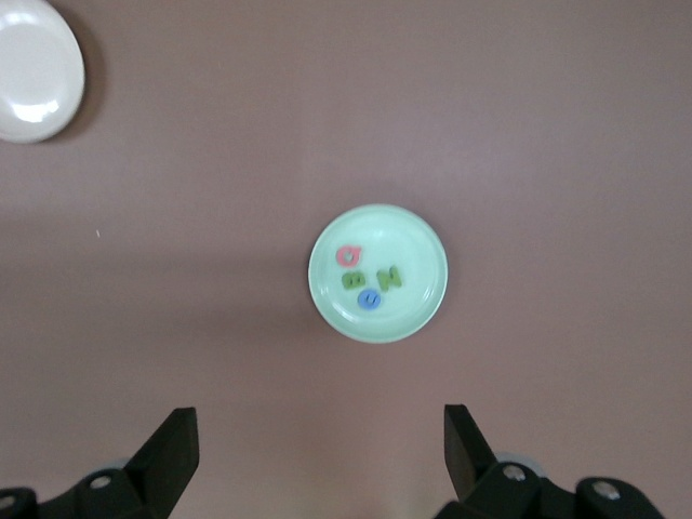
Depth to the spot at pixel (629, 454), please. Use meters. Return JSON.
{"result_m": 0.637}
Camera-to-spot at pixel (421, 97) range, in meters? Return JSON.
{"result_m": 0.579}
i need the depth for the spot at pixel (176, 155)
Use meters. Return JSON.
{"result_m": 0.610}
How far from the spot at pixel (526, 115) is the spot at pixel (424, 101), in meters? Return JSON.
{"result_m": 0.141}
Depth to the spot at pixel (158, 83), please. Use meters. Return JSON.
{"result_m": 0.596}
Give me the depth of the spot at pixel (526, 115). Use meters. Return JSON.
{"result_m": 0.574}
